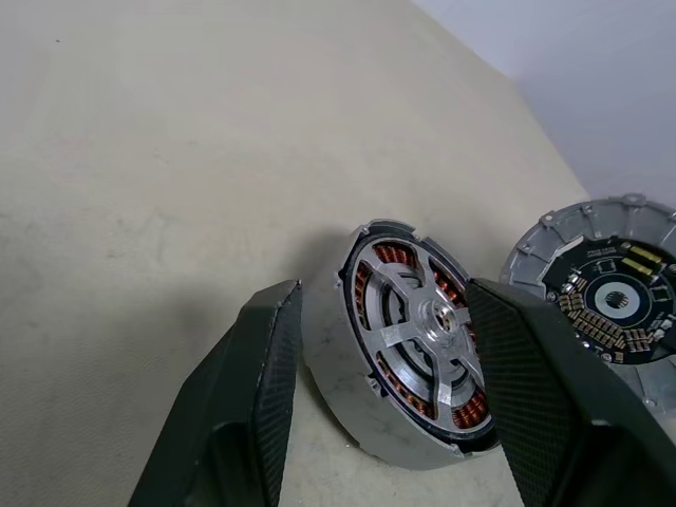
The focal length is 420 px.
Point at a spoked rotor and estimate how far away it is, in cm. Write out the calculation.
Position in the image: (423, 317)
Edges: (368, 223), (414, 469)
Apparent size = √((414 - 368)² + (469 - 223)²) = 250 px
Physical size ≈ 8.1 cm
Distance = focal length · physical size / apparent size = 420 · 8.1 / 250 = 13.6 cm
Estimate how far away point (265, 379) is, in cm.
6.6
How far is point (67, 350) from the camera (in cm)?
9.4
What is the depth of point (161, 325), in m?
0.11
